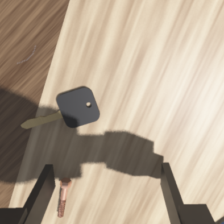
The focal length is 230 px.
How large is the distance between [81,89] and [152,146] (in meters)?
0.070

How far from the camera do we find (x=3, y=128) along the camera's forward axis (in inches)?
7.10

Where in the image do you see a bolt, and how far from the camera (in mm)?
(63, 194), 189 mm

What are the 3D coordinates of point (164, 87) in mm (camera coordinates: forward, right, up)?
(167, 38, 18)

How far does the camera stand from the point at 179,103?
0.558ft

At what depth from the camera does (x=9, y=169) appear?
7.52 inches

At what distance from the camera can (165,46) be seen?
0.158 meters

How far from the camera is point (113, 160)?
7.31 inches

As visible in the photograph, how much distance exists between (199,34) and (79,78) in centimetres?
8.8

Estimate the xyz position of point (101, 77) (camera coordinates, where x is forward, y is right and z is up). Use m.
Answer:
(0.166, -0.008, 0.025)

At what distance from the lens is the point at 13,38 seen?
16.0 cm

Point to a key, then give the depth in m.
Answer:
[71, 110], 0.171 m

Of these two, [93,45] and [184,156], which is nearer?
[93,45]

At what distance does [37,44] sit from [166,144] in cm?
11.9

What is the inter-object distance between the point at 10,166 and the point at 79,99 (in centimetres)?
8.1

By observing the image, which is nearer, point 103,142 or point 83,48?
point 83,48

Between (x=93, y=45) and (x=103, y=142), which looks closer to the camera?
(x=93, y=45)

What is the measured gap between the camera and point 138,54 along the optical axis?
16.0 centimetres

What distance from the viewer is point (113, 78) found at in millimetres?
166
